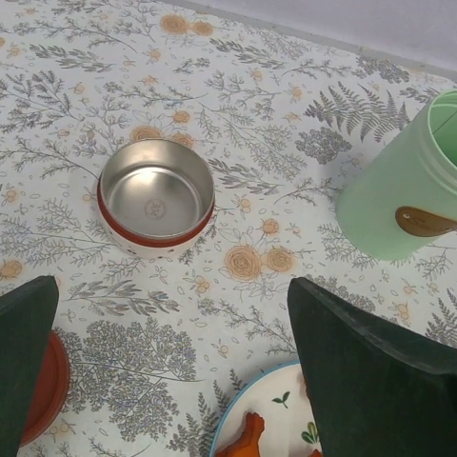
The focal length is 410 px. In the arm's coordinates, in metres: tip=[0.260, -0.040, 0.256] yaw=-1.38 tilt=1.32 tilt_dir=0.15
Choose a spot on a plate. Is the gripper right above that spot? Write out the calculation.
Plate: at (273, 397)
Spot straight below the gripper: (140, 371)
Gap right in the picture ≈ 0.120 m
Gap up in the picture ≈ -0.022 m
Picture right, in the arm's axes = (cos(yaw), sin(yaw)) = (cos(-1.38), sin(-1.38)) = (0.190, -0.982)
Picture up, in the arm's axes = (-sin(yaw), cos(yaw)) = (0.982, 0.190)
Move = gap right × picture right + gap up × picture up = 0.120 × (0.190, -0.982) + (-0.022) × (0.982, 0.190) = (0.001, -0.122) m
Target = tip + move = (0.260, -0.040) + (0.001, -0.122) = (0.261, -0.162) m
Length of the move = √(0.001² + (-0.122)²) = 0.122 m
Lined up (within 0.02 m)? 0.122 ≥ 0.02, so no
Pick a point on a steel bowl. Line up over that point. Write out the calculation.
Steel bowl: at (155, 180)
Spot straight below the gripper: (140, 371)
Gap right in the picture ≈ 0.008 m
Gap up in the picture ≈ 0.197 m
Picture right, in the arm's axes = (cos(yaw), sin(yaw)) = (cos(-1.38), sin(-1.38)) = (0.190, -0.982)
Picture up, in the arm's axes = (-sin(yaw), cos(yaw)) = (0.982, 0.190)
Move = gap right × picture right + gap up × picture up = 0.008 × (0.190, -0.982) + 0.197 × (0.982, 0.190) = (0.195, 0.030) m
Target = tip + move = (0.260, -0.040) + (0.195, 0.030) = (0.455, -0.010) m
Length of the move = √(0.195² + 0.030²) = 0.197 m
Lined up to begin with (within 0.02 m)? 0.197 ≥ 0.02, so no
